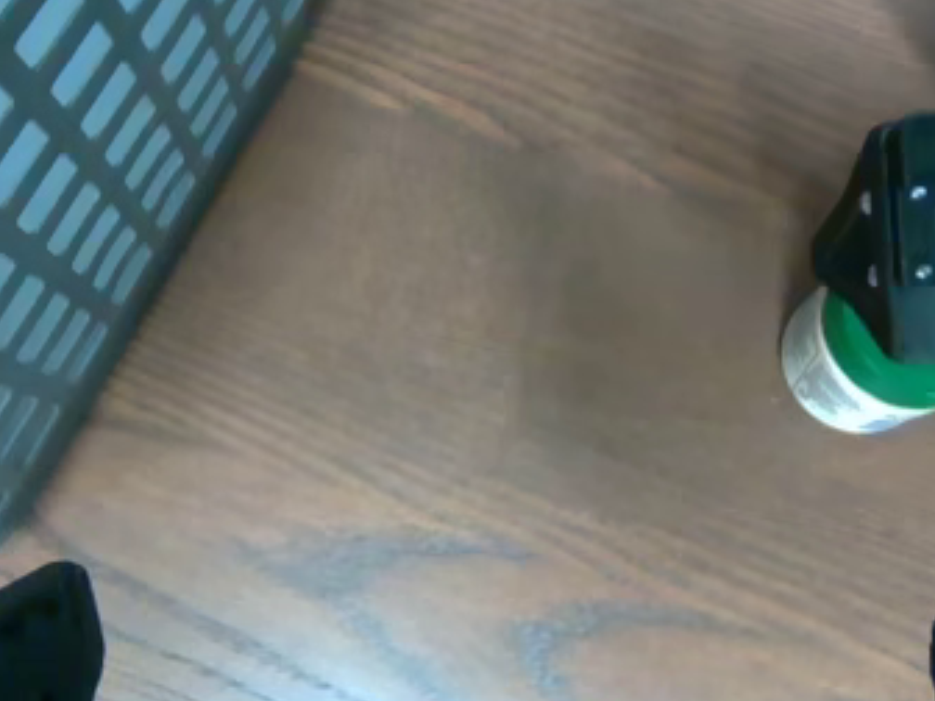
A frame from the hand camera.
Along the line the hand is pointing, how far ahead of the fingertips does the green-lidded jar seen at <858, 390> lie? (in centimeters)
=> Roughly 23.3 centimeters
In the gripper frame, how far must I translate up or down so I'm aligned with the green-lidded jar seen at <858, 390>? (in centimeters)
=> Down by 11.7 centimeters
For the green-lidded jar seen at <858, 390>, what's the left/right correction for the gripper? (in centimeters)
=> Right by 13.7 centimeters
